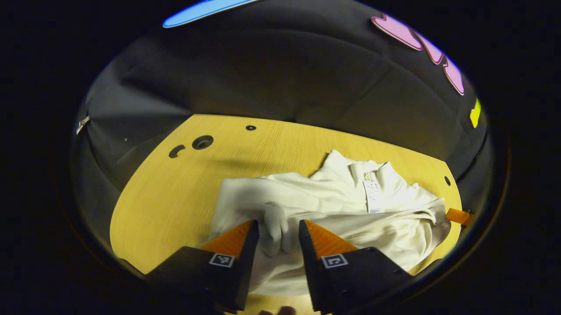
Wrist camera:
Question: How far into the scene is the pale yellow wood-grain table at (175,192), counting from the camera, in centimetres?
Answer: 19.4

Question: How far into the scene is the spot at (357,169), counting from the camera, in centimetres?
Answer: 24.0

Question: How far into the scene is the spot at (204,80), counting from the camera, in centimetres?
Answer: 24.5

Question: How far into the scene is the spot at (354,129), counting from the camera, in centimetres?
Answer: 33.8

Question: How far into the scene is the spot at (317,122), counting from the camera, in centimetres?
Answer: 34.8

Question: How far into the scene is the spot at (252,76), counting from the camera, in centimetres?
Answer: 23.6

